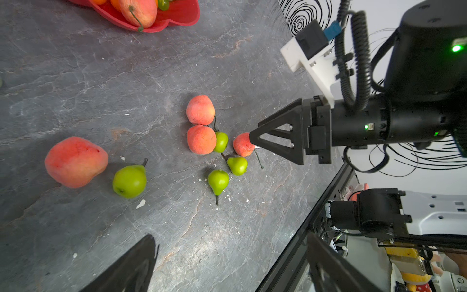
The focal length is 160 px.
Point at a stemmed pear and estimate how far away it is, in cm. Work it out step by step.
Location: (129, 180)
Opposite edges: (127, 166), (139, 194)
Apparent span = √((139 - 127)² + (194 - 166)²) = 30 px
Real span ≈ 3.1 cm
Depth = focal length · real span / apparent span = 160 · 3.1 / 30 = 16.5 cm
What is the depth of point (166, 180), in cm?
21.5
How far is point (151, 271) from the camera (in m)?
0.09
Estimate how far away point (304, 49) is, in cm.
19.0
